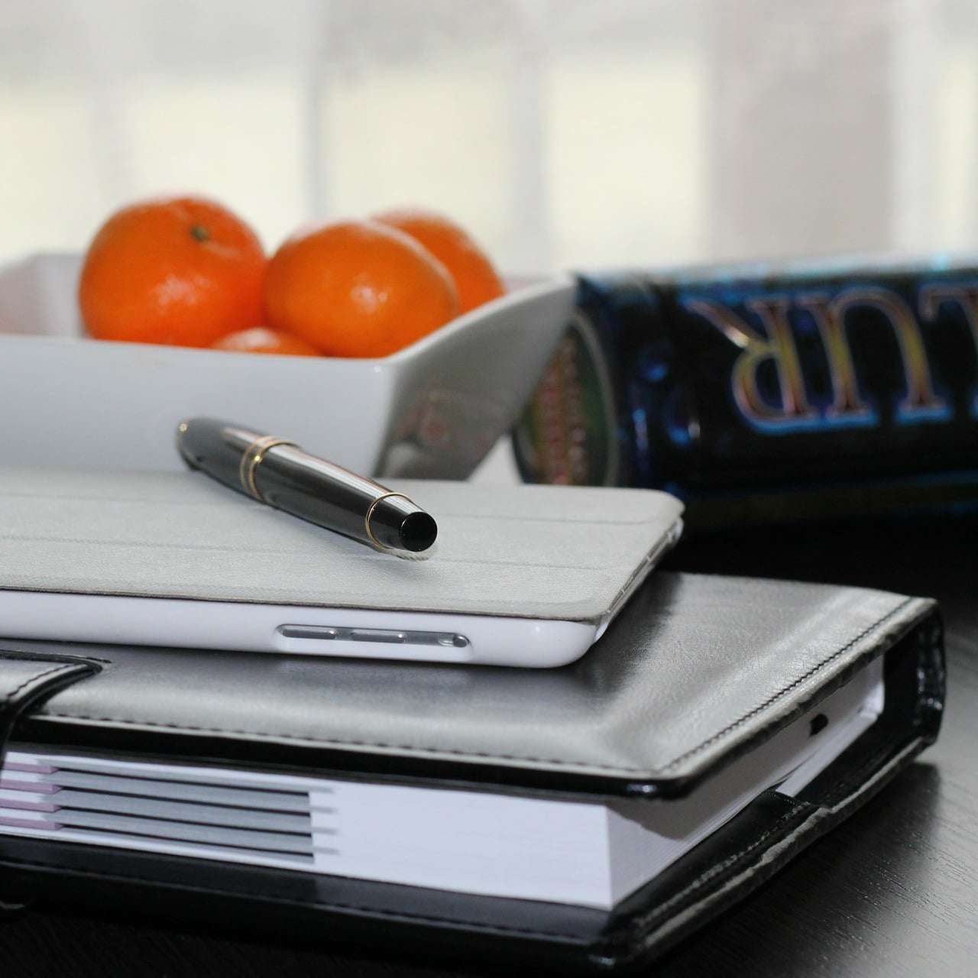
Of the orange fruit near 357,289 and the fountain pen near 306,486, the camera is farther from the orange fruit.
The estimated depth of the surface at 623,306 from the camera is 25.7 inches.
The depth at the white ceramic bowl near 139,395 is 24.0 inches.
By my estimate, the tablet in white case near 113,561 is 19.4 inches from the camera.
